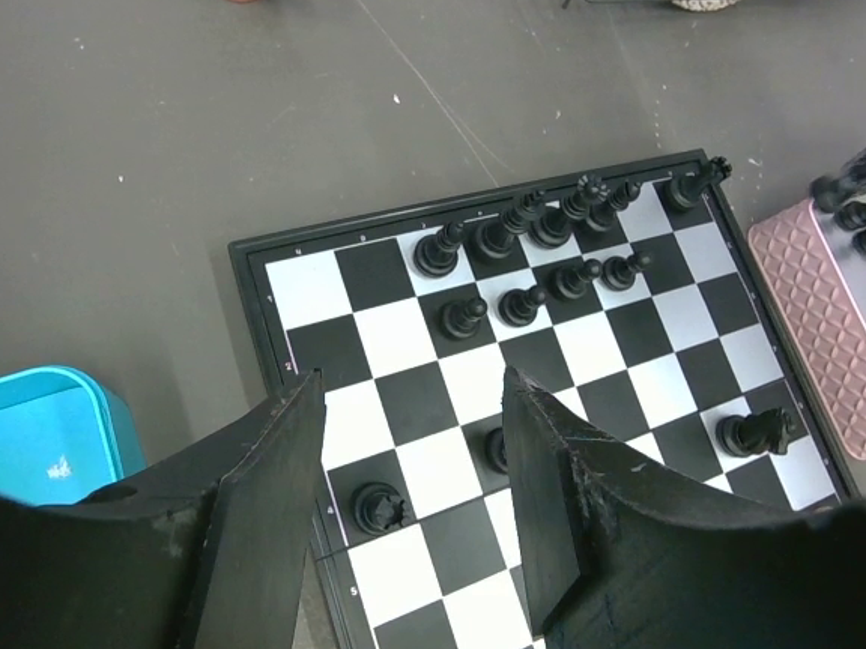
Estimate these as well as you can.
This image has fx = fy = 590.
Input: Compute the lateral displacement of the small black pawn at 517,307 from the center of the fingertips. I need it in cm.
Output: My estimate is 5.7 cm right.
Input: I want to know how far the pink tray at 815,277 is from the camera. I need it in cm.
Output: 37.0 cm.
Input: How far laterally do the gripper fingers have to travel to be aligned with the board at 659,359 in cm?
Output: About 14.4 cm right.
Input: how far away is the board at 659,359 from the camera in this shot
I need it in cm.
Output: Its depth is about 33.9 cm.
Input: The pink tray at 815,277 sits on which side of the fingers, left or right?
Output: Right.
Input: How far ahead, along the approach direction, is the small black pawn at 517,307 from the gripper fingers in cm?
Output: About 12.3 cm, forward only.
